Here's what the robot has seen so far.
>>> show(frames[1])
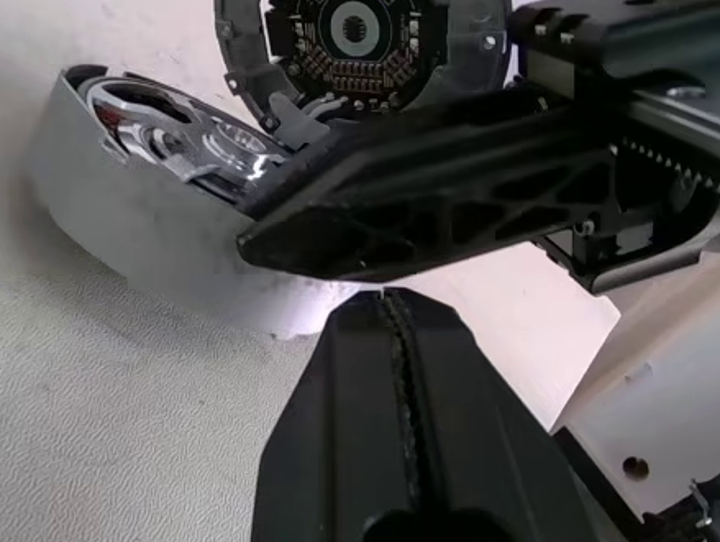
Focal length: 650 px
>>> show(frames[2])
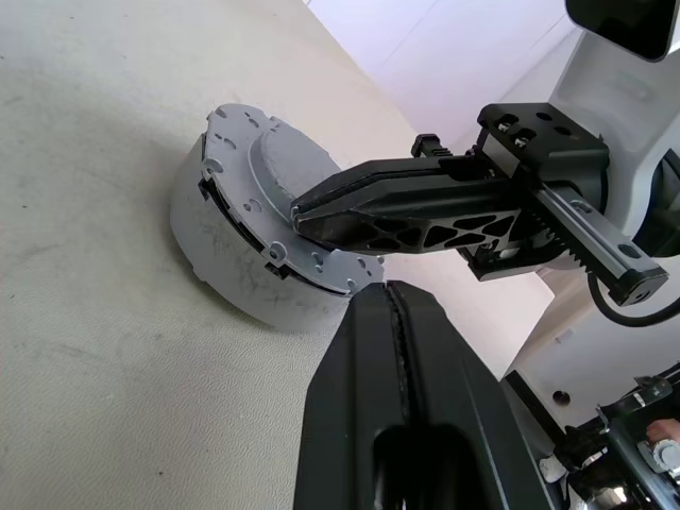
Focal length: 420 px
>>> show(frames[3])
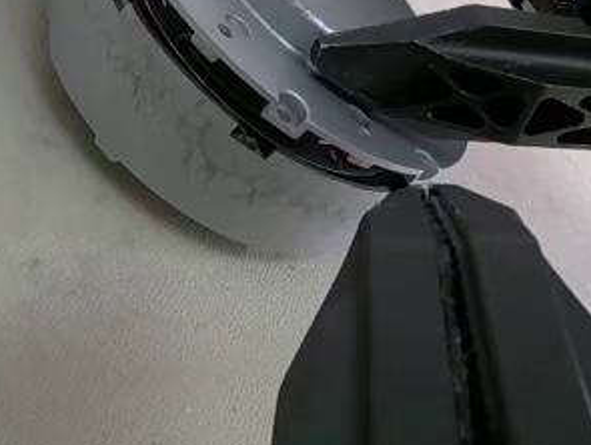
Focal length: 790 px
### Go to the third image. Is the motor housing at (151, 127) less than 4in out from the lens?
no

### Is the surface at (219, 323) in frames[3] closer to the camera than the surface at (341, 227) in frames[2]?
no

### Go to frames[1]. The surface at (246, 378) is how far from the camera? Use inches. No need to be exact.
7

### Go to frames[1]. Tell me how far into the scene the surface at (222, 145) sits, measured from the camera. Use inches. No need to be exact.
6

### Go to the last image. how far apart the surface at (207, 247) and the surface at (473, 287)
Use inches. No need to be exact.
4

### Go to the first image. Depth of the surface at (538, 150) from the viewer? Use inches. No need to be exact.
5

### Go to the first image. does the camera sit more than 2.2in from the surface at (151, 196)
yes

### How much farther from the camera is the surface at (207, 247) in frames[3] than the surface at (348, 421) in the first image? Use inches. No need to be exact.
4

